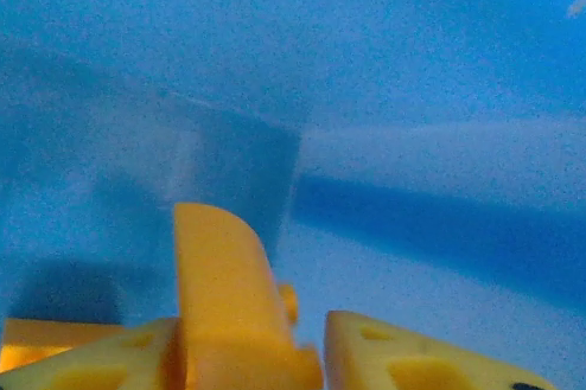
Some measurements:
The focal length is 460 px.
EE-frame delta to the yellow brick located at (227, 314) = 0.5 centimeters left, 1.5 centimeters up, 0.9 centimeters back.
